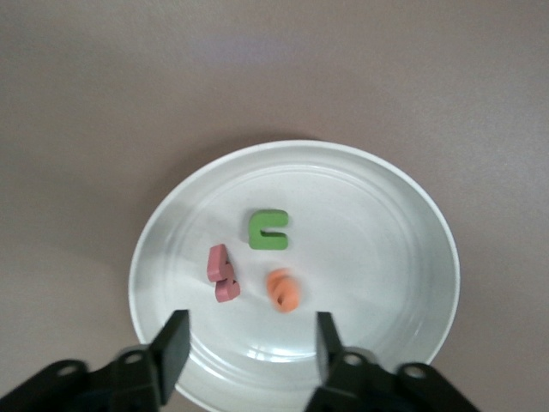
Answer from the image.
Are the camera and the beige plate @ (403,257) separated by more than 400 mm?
no
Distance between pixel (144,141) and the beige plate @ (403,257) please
around 175 mm
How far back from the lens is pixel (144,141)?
around 193 mm
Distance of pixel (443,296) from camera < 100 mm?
no
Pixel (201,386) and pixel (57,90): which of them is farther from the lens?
pixel (201,386)
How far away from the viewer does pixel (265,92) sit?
around 186 mm
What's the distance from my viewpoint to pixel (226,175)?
around 186 mm
